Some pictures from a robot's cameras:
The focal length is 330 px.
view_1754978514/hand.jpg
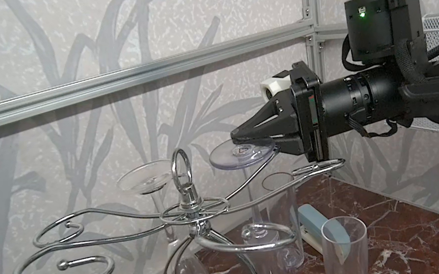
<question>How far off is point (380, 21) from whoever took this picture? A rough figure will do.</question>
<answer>approximately 32 cm</answer>
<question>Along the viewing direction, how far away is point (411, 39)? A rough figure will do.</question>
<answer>approximately 32 cm</answer>
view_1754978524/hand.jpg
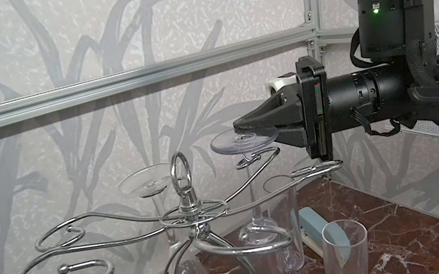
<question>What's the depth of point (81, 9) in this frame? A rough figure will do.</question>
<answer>approximately 62 cm</answer>
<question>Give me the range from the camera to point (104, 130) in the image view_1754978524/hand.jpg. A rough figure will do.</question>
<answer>approximately 67 cm</answer>
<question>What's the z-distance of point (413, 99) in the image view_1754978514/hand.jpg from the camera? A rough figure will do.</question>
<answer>approximately 31 cm</answer>
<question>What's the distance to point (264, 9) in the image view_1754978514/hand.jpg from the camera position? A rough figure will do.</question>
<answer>approximately 82 cm</answer>
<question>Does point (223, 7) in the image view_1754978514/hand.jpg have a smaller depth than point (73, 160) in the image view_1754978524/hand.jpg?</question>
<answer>no</answer>
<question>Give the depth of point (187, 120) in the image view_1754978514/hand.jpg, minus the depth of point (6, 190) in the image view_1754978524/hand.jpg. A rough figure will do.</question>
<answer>16 cm</answer>
